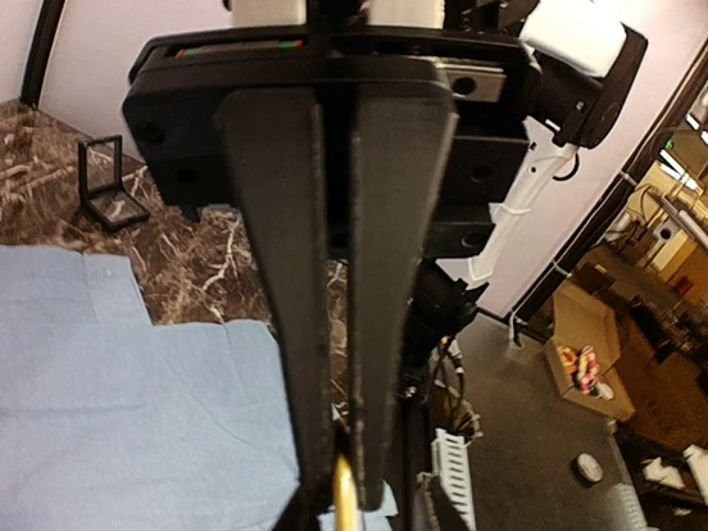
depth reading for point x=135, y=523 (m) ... 0.249
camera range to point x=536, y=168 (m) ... 0.396
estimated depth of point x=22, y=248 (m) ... 0.371
